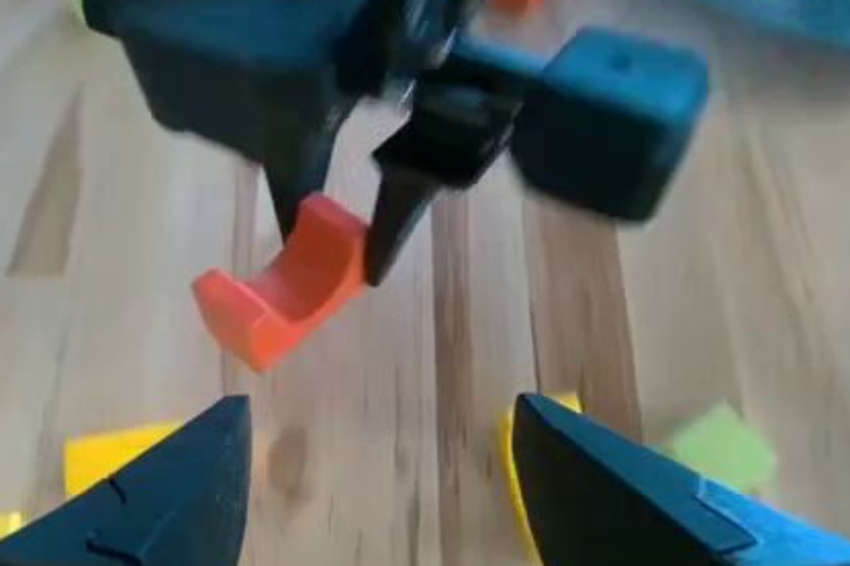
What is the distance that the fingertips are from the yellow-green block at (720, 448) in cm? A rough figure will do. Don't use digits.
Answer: Twenty-one centimetres.
